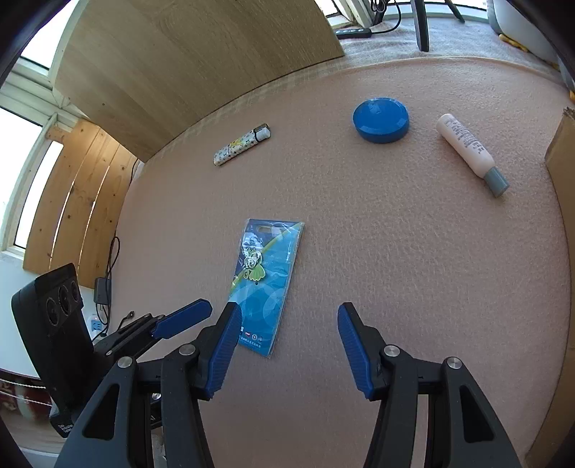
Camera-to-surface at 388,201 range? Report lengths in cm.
Relative to the camera, the surface at 388,201 sits at a depth of 14.6 cm.
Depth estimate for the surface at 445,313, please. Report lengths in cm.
The depth of the surface at 445,313 is 10.9 cm.
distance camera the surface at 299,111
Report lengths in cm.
Measured from the camera, the surface at 299,111 is 21.8 cm away.
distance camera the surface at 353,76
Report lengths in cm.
Along the camera's viewing axis, the surface at 353,76 is 19.3 cm out.
